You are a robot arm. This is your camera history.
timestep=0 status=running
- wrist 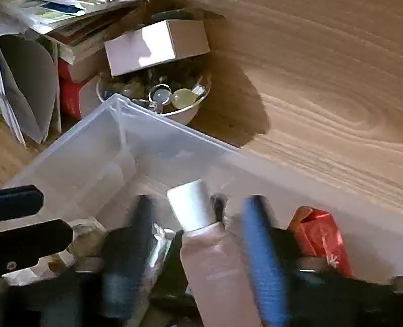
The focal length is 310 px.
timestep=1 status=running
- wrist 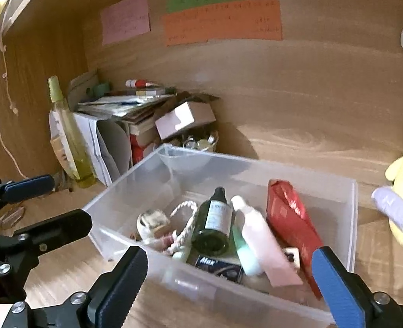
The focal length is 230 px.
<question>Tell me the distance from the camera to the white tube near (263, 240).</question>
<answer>around 225 millimetres</answer>
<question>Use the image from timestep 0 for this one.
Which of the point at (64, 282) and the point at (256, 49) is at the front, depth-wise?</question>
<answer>the point at (64, 282)</answer>
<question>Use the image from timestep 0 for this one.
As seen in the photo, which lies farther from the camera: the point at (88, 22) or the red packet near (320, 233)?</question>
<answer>the point at (88, 22)</answer>
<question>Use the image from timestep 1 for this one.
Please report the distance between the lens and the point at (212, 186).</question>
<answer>around 324 millimetres</answer>
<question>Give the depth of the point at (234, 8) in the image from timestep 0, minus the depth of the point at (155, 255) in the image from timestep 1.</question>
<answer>92 millimetres</answer>
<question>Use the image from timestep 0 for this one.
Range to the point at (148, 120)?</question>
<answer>around 229 millimetres</answer>
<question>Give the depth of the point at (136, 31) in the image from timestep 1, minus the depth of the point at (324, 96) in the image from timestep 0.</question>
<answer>129 millimetres</answer>
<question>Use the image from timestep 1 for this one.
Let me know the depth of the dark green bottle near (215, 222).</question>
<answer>around 234 millimetres</answer>
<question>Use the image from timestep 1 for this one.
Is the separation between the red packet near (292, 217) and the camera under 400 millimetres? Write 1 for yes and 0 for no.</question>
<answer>1</answer>
